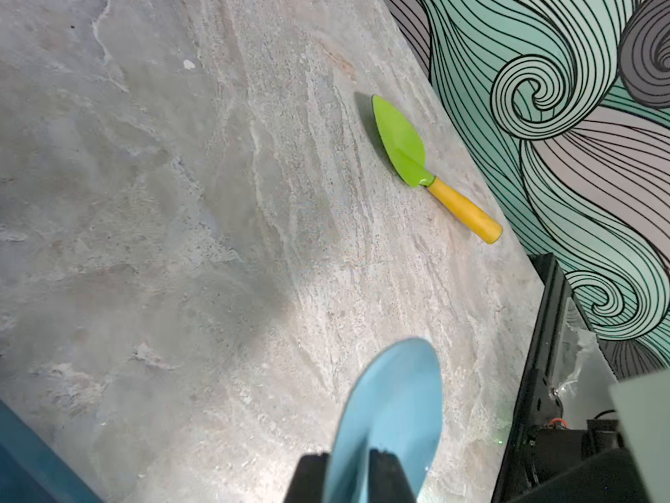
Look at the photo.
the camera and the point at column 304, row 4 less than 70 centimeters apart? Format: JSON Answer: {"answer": true}
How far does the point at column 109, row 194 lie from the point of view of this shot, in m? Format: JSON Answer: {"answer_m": 0.239}
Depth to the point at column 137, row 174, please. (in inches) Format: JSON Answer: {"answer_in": 9.9}
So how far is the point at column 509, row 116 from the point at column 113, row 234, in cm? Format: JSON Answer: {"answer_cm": 52.8}
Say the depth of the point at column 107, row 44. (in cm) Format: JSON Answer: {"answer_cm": 25.8}
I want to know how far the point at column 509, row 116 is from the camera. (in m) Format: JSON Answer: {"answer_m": 0.571}
